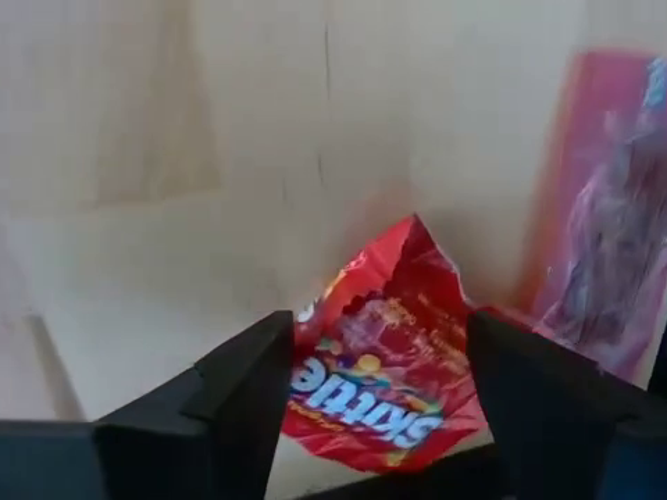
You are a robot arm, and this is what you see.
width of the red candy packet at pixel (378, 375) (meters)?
0.055 m
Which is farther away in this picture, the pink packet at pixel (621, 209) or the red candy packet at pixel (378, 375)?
The pink packet
